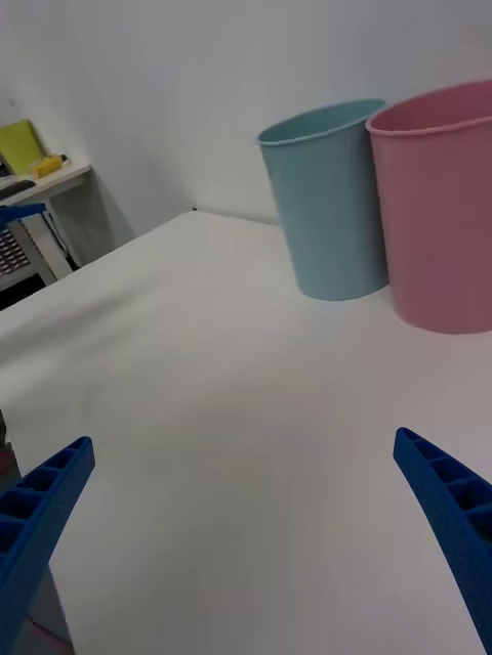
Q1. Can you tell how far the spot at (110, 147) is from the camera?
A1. Around 134.4cm

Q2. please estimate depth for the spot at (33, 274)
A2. Around 336.4cm

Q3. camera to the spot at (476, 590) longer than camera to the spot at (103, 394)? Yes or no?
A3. No

